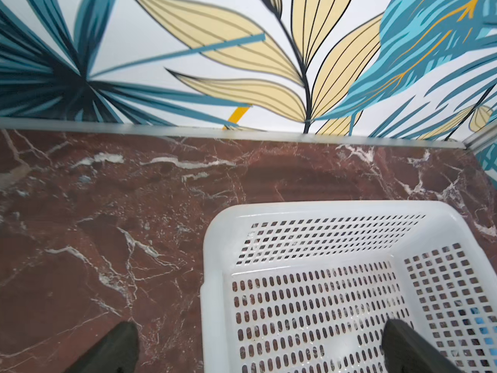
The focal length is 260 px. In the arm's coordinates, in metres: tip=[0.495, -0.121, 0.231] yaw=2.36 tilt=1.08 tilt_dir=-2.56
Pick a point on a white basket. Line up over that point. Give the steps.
White basket: pixel (315, 269)
Where the gripper would land: (204, 345)
Error right in the image ≈ 0.159 m
Error up in the image ≈ 0.088 m
Image right, in the arm's axes = (cos(yaw), sin(yaw)) = (cos(2.36), sin(2.36)) = (-0.710, 0.704)
Image up, in the arm's axes = (-sin(yaw), cos(yaw)) = (-0.704, -0.710)
Move = error right × image right + error up × image up = 0.159 × (-0.710, 0.704) + 0.088 × (-0.704, -0.710) = (-0.175, 0.049) m
Goal = tip + move = (0.495, -0.121) + (-0.175, 0.049) = (0.320, -0.072) m
Length of the move = √((-0.175)² + 0.049²) = 0.182 m
Already lined up (within 0.02 m)? 0.182 ≥ 0.02, so no
